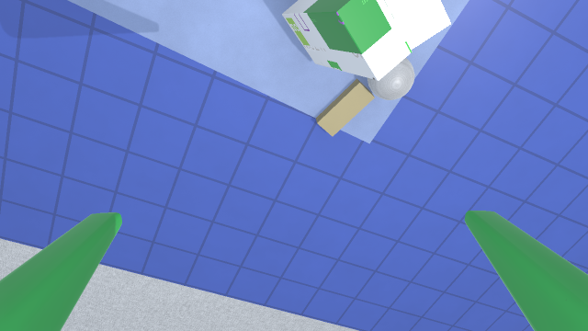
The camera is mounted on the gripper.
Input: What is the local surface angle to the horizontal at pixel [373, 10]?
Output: 19°.
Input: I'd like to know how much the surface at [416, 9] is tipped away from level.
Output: 0°.
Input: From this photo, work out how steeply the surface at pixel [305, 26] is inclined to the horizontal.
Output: 71°.
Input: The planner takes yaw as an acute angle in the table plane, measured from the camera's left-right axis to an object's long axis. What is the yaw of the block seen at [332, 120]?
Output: 46°.
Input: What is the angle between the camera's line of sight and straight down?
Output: 31°.
